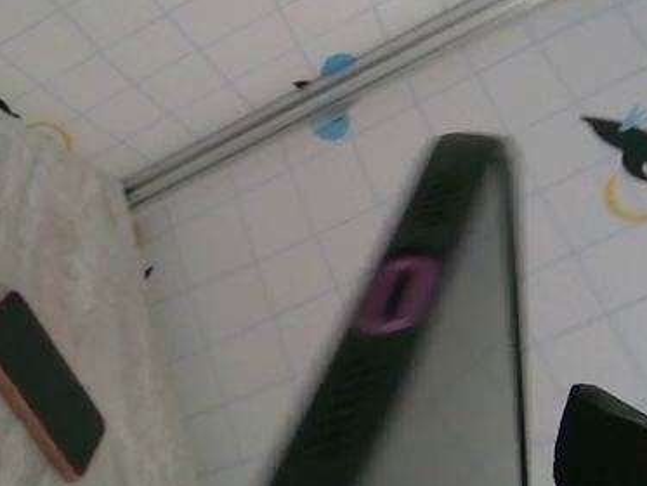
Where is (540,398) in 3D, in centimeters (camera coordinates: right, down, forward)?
(20.9, 15.0, 70.2)

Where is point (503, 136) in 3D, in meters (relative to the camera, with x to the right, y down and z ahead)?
(0.199, -0.120, 0.776)

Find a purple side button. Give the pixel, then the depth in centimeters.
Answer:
(399, 294), 8.0 centimeters

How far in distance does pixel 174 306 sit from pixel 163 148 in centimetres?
19.9

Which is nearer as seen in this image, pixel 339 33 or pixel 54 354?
pixel 54 354

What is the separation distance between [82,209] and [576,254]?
1.694ft

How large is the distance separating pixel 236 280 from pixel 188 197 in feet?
0.445

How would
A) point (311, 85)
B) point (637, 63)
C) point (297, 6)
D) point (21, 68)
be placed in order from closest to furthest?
point (21, 68) < point (297, 6) < point (637, 63) < point (311, 85)

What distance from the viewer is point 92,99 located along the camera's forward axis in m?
0.707

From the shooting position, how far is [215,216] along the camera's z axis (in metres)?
0.856

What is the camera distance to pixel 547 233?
2.420 ft

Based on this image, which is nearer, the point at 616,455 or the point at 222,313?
the point at 616,455

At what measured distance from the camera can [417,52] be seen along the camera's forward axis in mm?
805

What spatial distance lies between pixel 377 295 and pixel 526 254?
0.690m

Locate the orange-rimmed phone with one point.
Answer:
(35,384)

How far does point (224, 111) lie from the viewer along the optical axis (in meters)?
0.822

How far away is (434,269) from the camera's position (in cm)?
8.2

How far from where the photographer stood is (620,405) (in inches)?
3.55

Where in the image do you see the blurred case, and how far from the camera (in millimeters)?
(422, 415), 80 millimeters

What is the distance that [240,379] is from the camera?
0.794 metres
